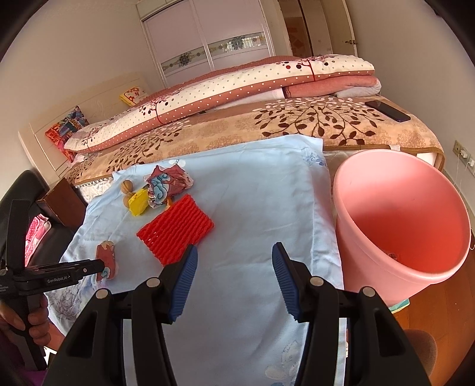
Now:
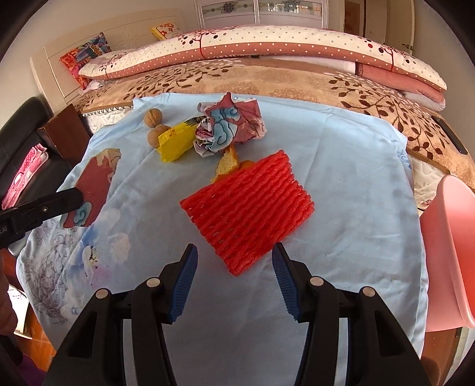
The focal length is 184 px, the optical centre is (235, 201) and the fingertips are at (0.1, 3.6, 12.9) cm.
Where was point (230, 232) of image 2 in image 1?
[164, 247]
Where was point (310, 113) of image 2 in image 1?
[228, 155]
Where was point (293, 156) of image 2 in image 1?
[209, 193]
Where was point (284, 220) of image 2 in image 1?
[194, 235]
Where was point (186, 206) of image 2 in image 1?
[139, 235]
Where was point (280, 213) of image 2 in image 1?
[191, 231]
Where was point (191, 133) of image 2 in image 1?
[146, 195]
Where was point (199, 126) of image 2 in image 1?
[148, 189]
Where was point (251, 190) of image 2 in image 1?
[170, 221]
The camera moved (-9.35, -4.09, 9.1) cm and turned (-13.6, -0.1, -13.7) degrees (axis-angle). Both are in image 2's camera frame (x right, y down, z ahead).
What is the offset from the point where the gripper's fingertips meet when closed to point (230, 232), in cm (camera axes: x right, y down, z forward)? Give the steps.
Match in image 1: (164, 247)
Lens distortion: too large to triangulate
Depth ≈ 12.5 cm
Right of the camera = (x - centre x) * depth / focal length = (230 - 235) * 12.5 / 184 = -0.3 cm
Down from the camera = (y - centre y) * depth / focal length = (232 - 201) * 12.5 / 184 = 2.1 cm
From the fingertips = (right, down, depth) - fingertips = (-0.3, 2.1, 12.5) - (0.1, 3.6, 12.9) = (-0.4, -1.5, -0.4) cm
If I closed now, would that point be between the fingertips? maybe
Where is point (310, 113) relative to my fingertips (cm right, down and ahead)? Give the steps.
Match in image 1: (228, 155)
Lens distortion: too large to triangulate
Depth ≈ 23.4 cm
Right of the camera ≈ 11.1 cm
Down from the camera ≈ -13.2 cm
From the fingertips = (right, down, depth) - fingertips = (11.1, -13.2, 23.4) - (0.1, 3.6, 12.9) = (11.0, -16.8, 10.5) cm
If I closed now, would that point be between the fingertips? no
